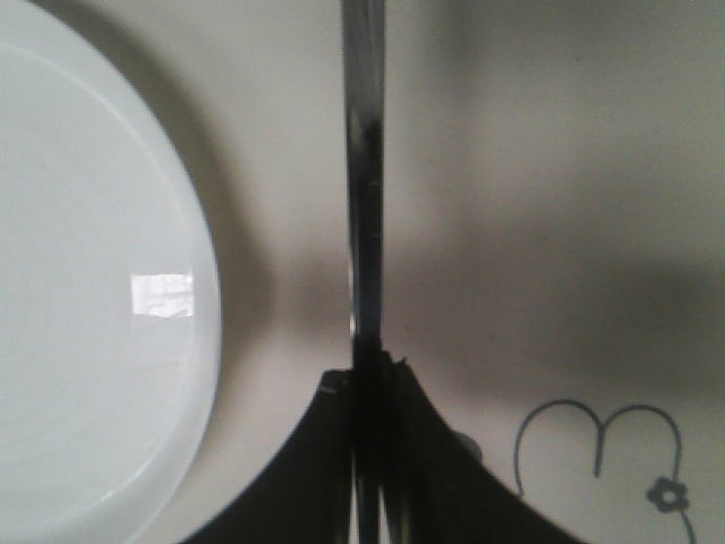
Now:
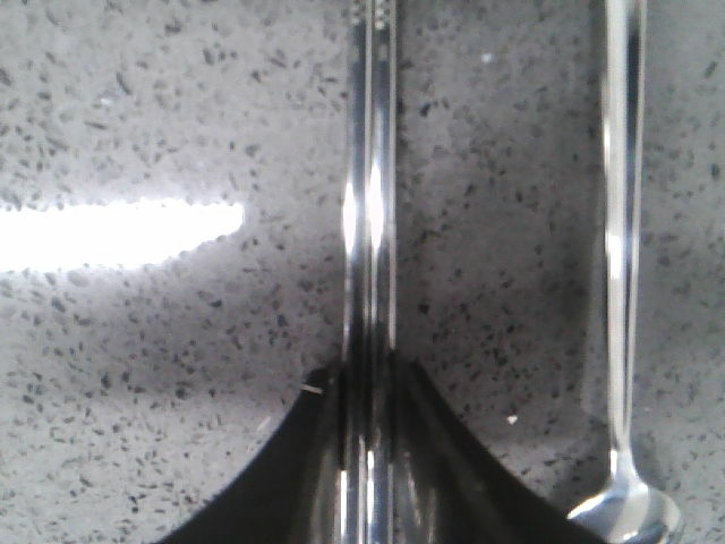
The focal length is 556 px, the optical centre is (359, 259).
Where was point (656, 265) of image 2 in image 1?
out of view
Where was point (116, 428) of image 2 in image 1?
out of view
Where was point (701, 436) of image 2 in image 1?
out of view
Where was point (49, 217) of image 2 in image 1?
out of view
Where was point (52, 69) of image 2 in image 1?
out of view
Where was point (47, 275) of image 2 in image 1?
out of view
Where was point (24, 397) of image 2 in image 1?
out of view
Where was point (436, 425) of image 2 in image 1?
on the gripper
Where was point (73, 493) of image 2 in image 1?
out of view
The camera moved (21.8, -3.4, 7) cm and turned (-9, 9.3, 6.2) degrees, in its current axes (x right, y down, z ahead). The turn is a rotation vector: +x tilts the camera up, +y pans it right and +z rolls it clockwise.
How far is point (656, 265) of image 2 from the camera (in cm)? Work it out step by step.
In image 1: out of view, so can't triangulate
Depth by eye ≈ 12.2 cm
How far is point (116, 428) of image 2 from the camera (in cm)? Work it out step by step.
In image 1: out of view, so can't triangulate
Depth by eye ≈ 12.2 cm
